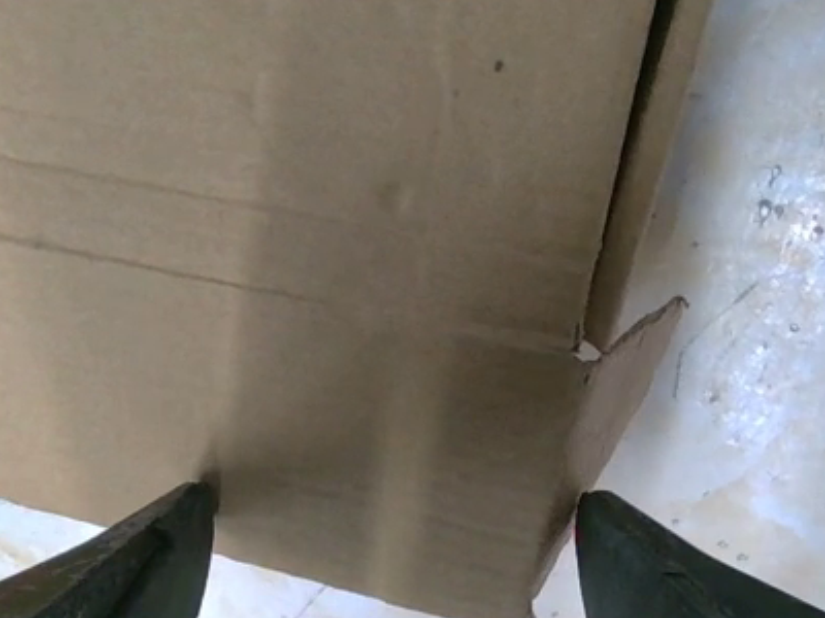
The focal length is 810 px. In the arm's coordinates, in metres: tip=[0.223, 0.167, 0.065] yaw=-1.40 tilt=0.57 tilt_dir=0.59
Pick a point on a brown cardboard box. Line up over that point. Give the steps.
Brown cardboard box: at (139, 196)
Spot straight below the gripper: (385, 513)
Offset right in the image ≈ -0.037 m
Offset up in the image ≈ 0.056 m
Image right, in the arm's axes = (cos(yaw), sin(yaw)) = (cos(-1.40), sin(-1.40)) = (0.170, -0.985)
Image up, in the arm's axes = (-sin(yaw), cos(yaw)) = (0.985, 0.170)
Move = offset right × image right + offset up × image up = -0.037 × (0.170, -0.985) + 0.056 × (0.985, 0.170) = (0.049, 0.046) m
Goal = tip + move = (0.223, 0.167) + (0.049, 0.046) = (0.272, 0.213) m
Distance to move = √(0.049² + 0.046²) = 0.067 m
Lined up before moving (within 0.02 m)? 0.067 ≥ 0.02, so no
